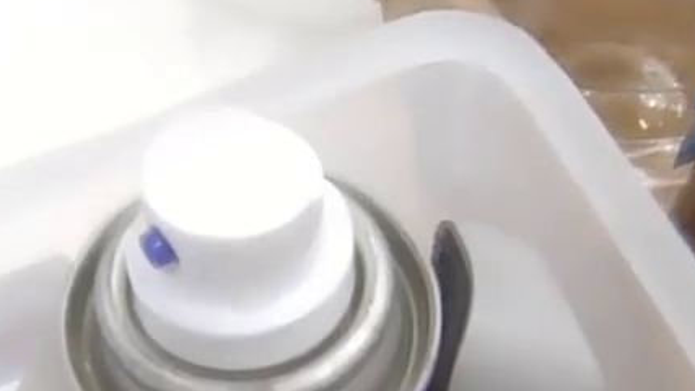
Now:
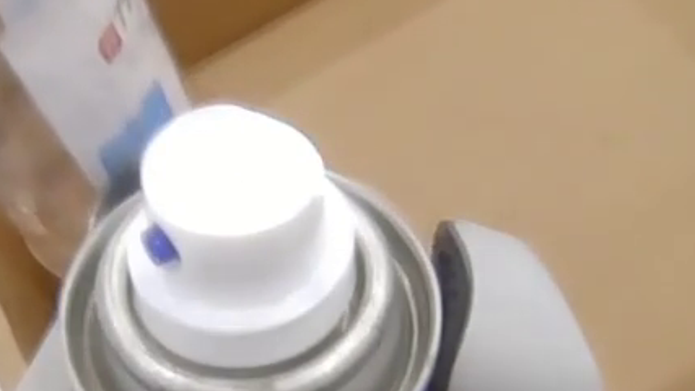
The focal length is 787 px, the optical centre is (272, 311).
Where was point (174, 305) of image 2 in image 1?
moved
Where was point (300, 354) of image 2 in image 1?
moved
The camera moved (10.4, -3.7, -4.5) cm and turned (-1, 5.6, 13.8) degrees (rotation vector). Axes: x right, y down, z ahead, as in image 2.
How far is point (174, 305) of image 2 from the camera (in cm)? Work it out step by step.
Same point in image 1: it moved, so can't triangulate
Depth by eye: about 7.0 cm
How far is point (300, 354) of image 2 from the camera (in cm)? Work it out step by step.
Same point in image 1: it moved, so can't triangulate
Depth by eye: about 7.3 cm
